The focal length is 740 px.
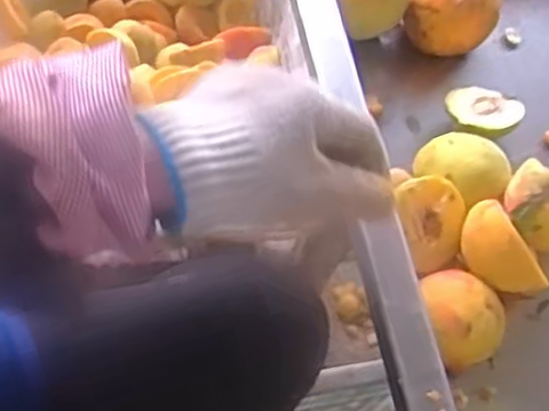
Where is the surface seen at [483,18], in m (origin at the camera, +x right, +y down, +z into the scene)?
(0.144, -0.131, 0.575)

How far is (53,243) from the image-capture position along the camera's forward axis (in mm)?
320

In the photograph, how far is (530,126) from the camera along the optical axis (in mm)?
574

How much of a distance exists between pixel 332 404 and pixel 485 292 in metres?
0.203

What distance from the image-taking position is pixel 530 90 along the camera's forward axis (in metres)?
0.590

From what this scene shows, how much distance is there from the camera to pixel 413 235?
47.6cm

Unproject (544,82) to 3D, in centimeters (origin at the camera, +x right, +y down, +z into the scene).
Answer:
(19.6, -8.8, 60.0)

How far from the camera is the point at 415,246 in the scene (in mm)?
477

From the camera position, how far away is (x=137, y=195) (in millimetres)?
314

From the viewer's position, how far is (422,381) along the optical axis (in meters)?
0.400

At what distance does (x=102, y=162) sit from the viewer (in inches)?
11.84

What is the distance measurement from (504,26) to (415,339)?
0.314 m

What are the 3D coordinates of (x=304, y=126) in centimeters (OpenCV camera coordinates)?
(1.2, -3.4, 34.2)

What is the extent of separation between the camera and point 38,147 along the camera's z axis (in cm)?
29.3
